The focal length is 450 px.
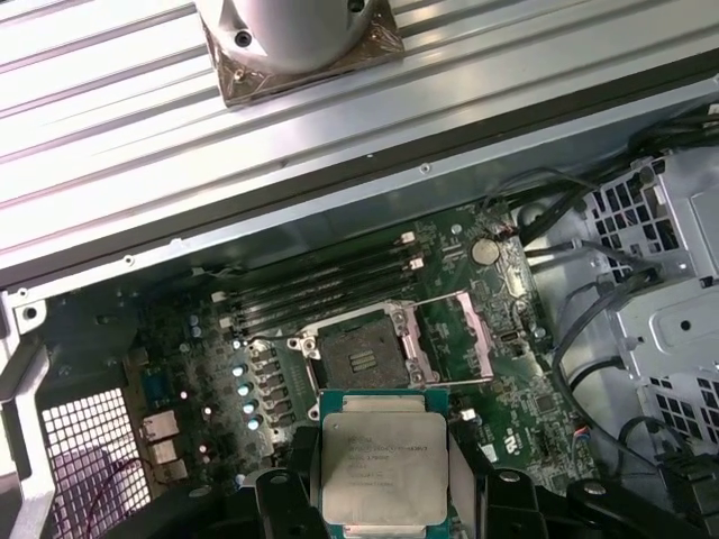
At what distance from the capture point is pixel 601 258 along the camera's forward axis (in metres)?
0.35

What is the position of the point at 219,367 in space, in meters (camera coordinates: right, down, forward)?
(-0.105, 0.071, 0.340)

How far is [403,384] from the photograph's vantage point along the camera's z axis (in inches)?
13.10

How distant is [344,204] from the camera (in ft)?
0.65

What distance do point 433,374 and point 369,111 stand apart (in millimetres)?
221

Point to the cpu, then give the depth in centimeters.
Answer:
(384, 477), 15.1 centimeters

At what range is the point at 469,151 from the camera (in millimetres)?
198

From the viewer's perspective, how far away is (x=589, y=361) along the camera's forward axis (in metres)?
0.35

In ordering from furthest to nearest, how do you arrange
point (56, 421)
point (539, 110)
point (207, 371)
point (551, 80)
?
point (551, 80) → point (207, 371) → point (56, 421) → point (539, 110)

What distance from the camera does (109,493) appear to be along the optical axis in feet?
0.85

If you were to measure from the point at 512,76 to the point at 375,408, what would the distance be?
0.33 meters

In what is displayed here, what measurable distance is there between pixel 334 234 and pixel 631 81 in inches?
7.53

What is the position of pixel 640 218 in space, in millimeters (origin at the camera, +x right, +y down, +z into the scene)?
(189, -37, 293)

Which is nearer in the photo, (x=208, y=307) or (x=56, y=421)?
(x=56, y=421)

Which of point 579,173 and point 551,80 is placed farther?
point 551,80

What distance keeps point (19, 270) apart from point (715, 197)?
0.37m

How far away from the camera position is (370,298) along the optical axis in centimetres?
34.0

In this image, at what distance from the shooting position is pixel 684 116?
10.45 inches
